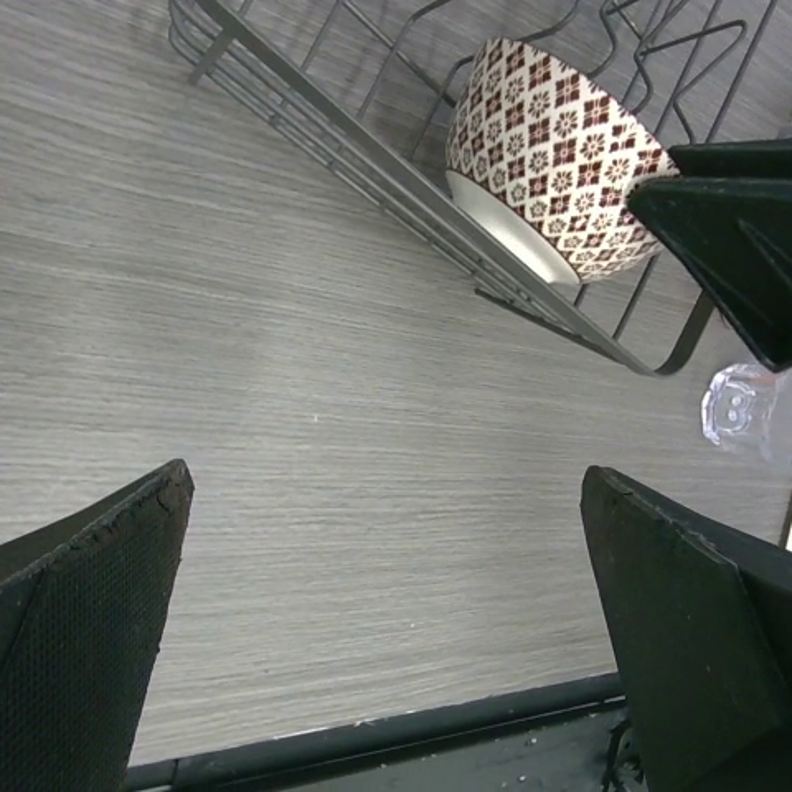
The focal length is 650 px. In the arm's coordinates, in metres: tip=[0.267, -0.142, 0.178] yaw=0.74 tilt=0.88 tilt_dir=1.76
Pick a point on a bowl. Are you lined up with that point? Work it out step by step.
Bowl: at (546, 155)
Where the gripper would land if lowered vertically: (197, 389)
Offset right in the image ~ 0.099 m
Offset up in the image ~ 0.090 m
Image right, in the arm's axes = (cos(yaw), sin(yaw)) = (cos(0.74), sin(0.74)) = (0.738, 0.674)
Image up, in the arm's axes = (-sin(yaw), cos(yaw)) = (-0.674, 0.738)
Move = offset right * image right + offset up * image up = 0.099 * (0.738, 0.674) + 0.090 * (-0.674, 0.738) = (0.012, 0.133) m
Goal = tip + move = (0.267, -0.142) + (0.012, 0.133) = (0.279, -0.009) m
Distance to move = sqrt(0.012**2 + 0.133**2) = 0.134 m
Lined up (within 0.02 m)? 0.134 >= 0.02, so no
